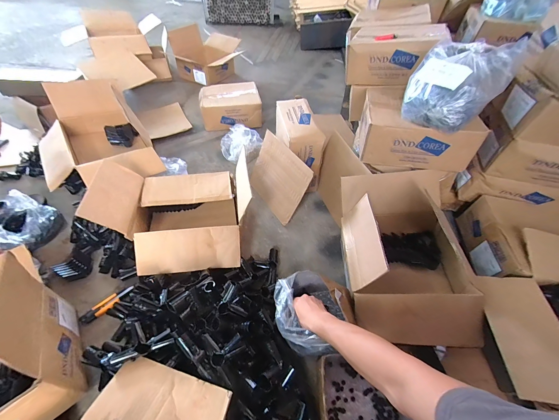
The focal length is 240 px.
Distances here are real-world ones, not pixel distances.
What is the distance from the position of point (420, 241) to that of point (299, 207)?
468 millimetres

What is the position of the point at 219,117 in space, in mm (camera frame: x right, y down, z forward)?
(-329, -510, 1331)

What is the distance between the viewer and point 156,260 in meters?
0.713

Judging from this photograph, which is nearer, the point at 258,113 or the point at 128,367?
the point at 128,367

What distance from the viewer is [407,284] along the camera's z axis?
2.573ft

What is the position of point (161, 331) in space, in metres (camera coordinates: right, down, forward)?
(-0.304, 0.312, 0.619)

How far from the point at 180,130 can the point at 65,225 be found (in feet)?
2.412

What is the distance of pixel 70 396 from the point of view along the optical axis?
1.756ft

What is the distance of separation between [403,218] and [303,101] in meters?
0.640

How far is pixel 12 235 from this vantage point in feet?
2.697

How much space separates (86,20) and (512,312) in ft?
8.646

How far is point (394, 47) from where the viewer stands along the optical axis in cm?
83.4

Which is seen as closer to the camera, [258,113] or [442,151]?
[442,151]

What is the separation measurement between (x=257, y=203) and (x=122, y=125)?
786 millimetres

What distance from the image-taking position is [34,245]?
2.702 ft

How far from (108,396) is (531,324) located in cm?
93.2

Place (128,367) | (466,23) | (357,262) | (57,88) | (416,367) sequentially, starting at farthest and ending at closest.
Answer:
(466,23) → (57,88) → (357,262) → (128,367) → (416,367)

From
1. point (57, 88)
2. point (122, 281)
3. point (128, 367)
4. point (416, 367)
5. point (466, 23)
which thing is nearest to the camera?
point (416, 367)

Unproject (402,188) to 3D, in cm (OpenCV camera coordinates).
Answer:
(41.5, -7.2, 81.1)

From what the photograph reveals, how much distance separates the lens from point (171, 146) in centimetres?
130.3

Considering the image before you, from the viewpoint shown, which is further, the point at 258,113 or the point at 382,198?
the point at 258,113

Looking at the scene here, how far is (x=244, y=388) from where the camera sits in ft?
1.808

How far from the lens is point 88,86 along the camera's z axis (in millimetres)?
1068
